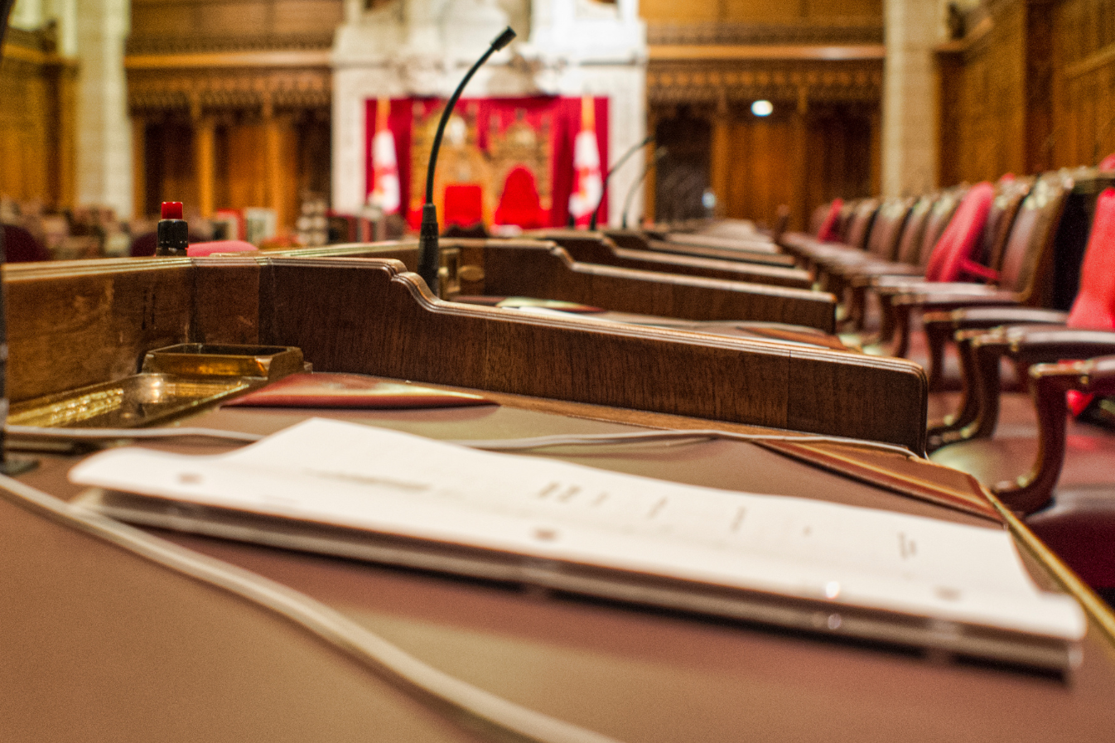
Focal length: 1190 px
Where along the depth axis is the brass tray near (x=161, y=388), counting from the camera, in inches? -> Depth: 20.2in.
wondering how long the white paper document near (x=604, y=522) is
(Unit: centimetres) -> About 27.6cm.
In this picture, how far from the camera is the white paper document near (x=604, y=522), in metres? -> About 0.327m from the camera.
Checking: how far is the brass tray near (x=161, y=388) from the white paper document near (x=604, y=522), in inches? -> It's about 9.8in.
